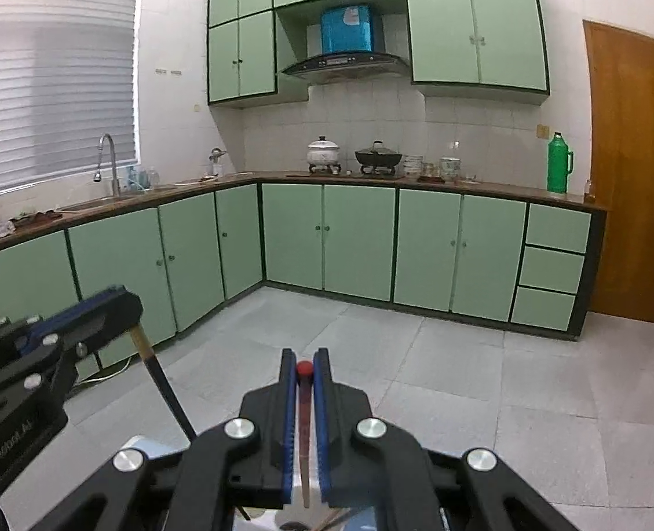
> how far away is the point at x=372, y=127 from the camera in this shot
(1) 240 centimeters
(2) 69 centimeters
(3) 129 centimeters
(1)
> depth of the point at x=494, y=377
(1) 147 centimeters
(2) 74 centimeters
(1)
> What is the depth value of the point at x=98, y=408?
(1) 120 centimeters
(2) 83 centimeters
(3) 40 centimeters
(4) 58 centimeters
(1)
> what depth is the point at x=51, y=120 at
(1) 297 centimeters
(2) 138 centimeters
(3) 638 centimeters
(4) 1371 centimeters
(2)
